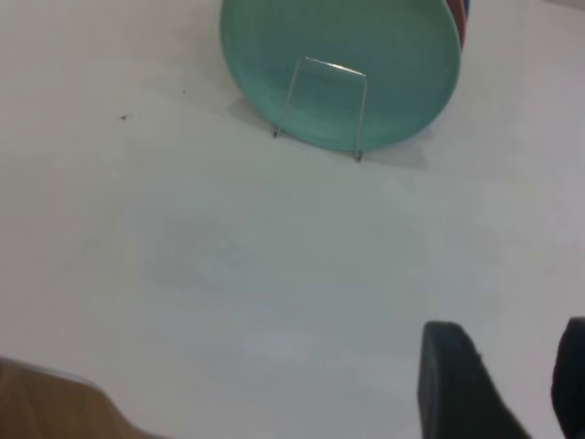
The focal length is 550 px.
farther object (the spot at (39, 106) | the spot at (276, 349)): spot at (39, 106)
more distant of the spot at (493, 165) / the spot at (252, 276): spot at (493, 165)
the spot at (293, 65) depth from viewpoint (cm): 53.3
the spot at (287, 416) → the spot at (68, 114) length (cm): 35.1
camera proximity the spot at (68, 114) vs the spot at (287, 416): spot at (287, 416)
